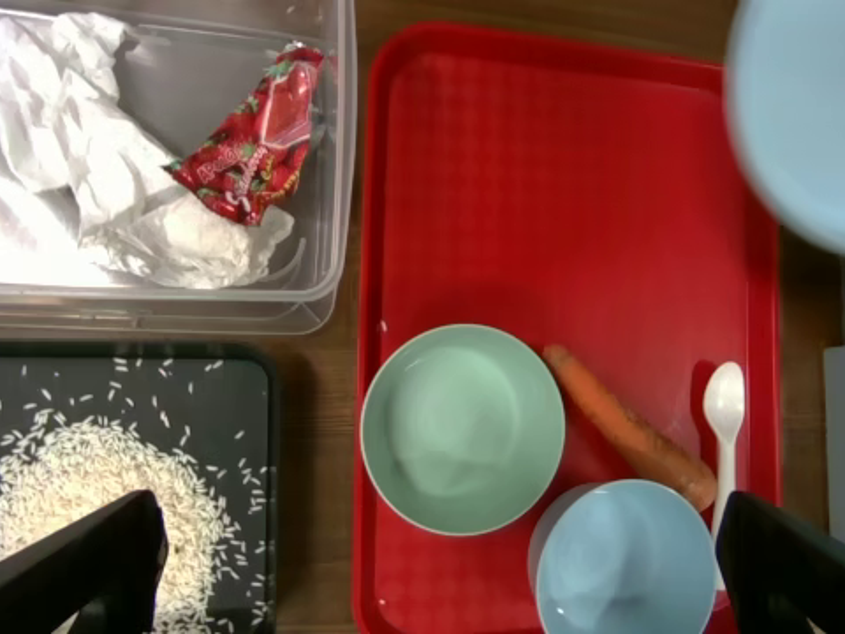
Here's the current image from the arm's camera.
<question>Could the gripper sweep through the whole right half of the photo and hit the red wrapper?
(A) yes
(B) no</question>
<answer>B</answer>
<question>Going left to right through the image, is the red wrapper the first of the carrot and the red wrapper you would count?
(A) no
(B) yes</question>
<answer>B</answer>
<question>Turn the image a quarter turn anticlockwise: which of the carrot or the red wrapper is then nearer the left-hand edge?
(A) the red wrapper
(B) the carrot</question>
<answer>A</answer>
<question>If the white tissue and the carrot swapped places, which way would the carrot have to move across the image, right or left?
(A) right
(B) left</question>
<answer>B</answer>
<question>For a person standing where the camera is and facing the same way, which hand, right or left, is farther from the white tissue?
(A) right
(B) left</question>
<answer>A</answer>
